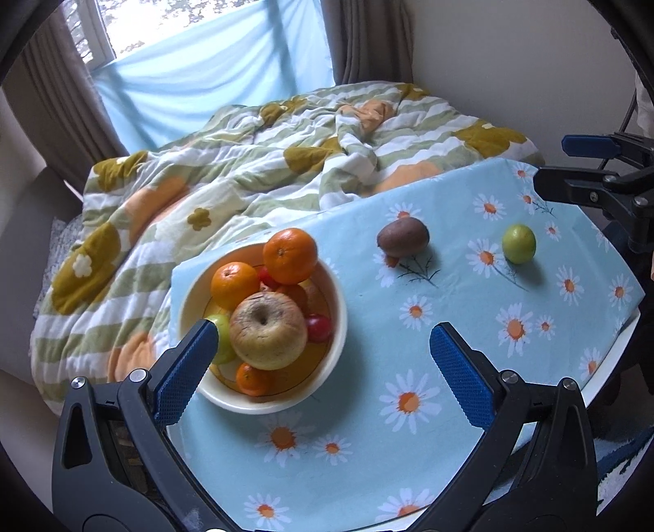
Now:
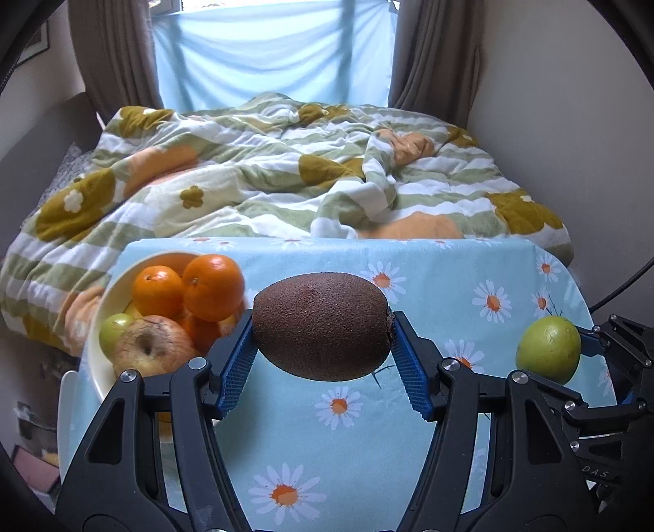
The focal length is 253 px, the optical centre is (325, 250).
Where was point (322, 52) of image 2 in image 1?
[262, 54]
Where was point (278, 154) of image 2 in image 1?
[262, 157]
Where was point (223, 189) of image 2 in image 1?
[225, 202]
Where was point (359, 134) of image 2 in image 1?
[324, 117]
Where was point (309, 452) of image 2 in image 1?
[411, 356]
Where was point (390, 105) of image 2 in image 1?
[338, 83]
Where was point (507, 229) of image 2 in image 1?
[480, 156]
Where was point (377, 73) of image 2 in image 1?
[316, 57]
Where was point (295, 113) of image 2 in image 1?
[258, 117]
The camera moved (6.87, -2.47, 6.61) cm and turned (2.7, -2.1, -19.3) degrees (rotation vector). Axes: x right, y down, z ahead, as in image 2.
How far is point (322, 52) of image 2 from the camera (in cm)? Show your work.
Same point in image 1: (262, 54)
Lens distortion: too large to triangulate
Depth ≈ 104.2 cm
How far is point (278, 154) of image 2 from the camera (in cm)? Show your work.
Same point in image 1: (262, 157)
Lens distortion: too large to triangulate
Depth ≈ 68.2 cm
